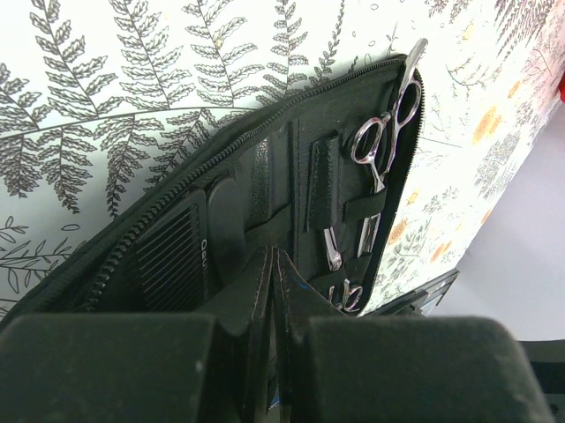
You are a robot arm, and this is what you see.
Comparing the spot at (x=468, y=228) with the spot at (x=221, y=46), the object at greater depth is the spot at (x=468, y=228).
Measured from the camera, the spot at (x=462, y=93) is 0.265 m away.
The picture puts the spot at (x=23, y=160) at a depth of 0.087 m.
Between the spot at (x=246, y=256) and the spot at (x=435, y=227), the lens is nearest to the spot at (x=246, y=256).
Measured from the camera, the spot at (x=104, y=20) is 0.084 m away.
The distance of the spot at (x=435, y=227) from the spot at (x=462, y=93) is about 0.197 m.
